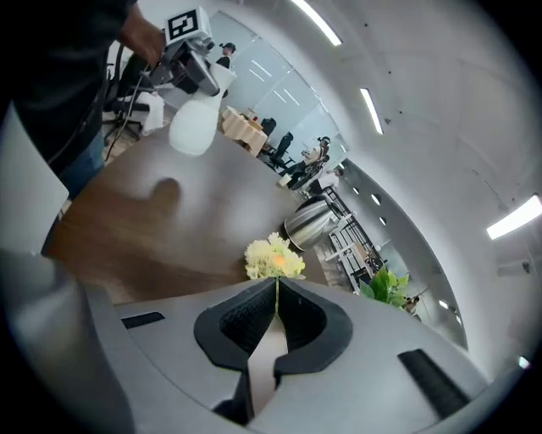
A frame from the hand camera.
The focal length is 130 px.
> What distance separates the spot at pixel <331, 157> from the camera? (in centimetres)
About 383.3 centimetres.
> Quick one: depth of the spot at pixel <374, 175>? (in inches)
About 118.8 inches.
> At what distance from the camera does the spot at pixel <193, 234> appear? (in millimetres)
About 215 millimetres.
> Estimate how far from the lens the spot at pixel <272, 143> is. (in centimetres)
About 312.0 centimetres.
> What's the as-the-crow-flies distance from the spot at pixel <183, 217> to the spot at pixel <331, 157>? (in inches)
About 179.5 inches.
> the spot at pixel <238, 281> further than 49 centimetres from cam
No.
